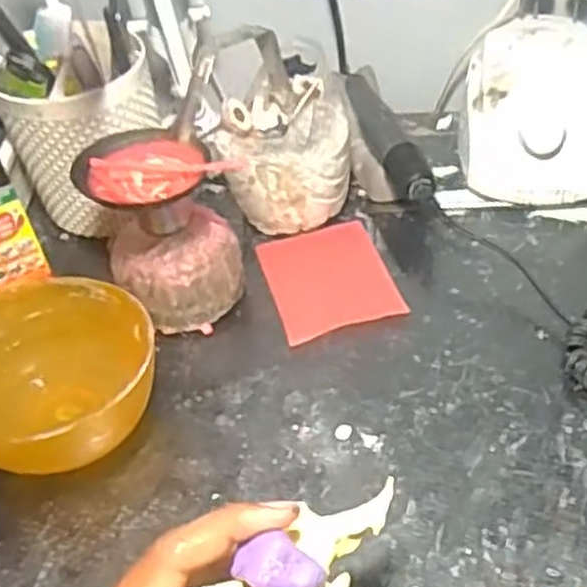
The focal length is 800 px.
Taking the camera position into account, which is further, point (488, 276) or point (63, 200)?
point (63, 200)

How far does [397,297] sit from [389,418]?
9.3 cm

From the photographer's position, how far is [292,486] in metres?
0.413

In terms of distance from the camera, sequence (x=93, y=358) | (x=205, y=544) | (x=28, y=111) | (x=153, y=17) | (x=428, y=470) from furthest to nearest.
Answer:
1. (x=153, y=17)
2. (x=28, y=111)
3. (x=93, y=358)
4. (x=428, y=470)
5. (x=205, y=544)

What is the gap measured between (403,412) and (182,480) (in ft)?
0.408

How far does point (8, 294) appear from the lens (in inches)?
17.82

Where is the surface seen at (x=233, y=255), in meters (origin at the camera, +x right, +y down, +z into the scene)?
(-0.035, -0.022, 0.496)

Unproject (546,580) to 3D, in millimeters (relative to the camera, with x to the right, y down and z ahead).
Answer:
(120, 137, 356)

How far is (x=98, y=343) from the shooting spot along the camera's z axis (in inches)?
17.72

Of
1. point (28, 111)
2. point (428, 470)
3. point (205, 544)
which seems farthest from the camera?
point (28, 111)

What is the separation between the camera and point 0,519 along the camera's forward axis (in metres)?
0.420

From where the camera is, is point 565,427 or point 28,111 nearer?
point 565,427

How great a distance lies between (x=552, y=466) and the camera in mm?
400

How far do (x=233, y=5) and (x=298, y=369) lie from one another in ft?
0.939

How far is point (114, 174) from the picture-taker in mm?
448

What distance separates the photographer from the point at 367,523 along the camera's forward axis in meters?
0.318

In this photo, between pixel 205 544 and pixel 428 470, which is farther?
pixel 428 470

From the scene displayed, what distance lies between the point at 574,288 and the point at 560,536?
0.180 meters

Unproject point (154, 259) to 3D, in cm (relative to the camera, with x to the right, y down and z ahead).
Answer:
(-7.8, -1.8, 47.6)

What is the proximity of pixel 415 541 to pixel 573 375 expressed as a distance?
135 millimetres

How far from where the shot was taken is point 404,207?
0.565 metres

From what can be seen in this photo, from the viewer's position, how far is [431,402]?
1.447 ft

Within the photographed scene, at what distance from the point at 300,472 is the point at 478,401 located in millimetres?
108
